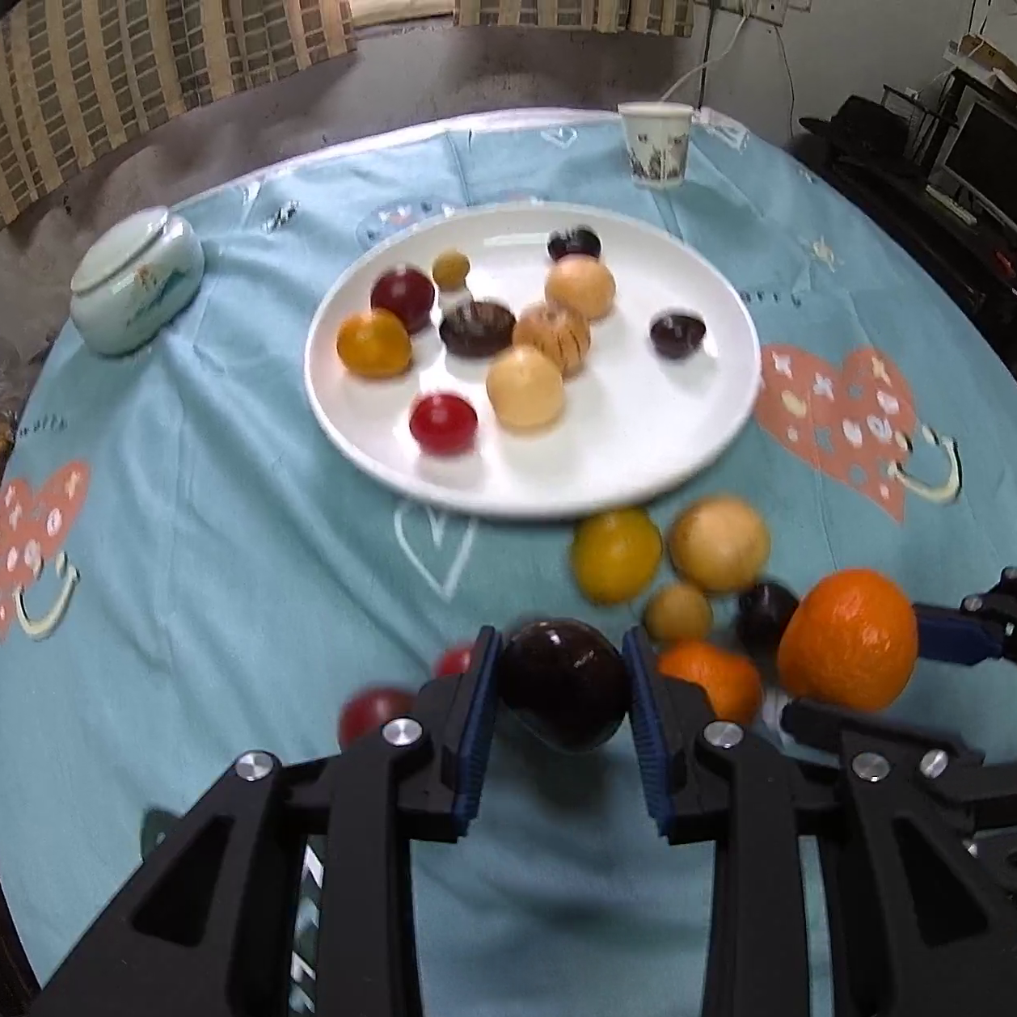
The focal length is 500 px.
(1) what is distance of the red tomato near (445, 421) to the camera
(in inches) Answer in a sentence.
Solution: I'd say 8.7 inches.
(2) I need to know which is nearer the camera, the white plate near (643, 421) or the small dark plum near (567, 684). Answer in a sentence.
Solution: It's the small dark plum.
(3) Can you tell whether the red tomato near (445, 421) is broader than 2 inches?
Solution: no
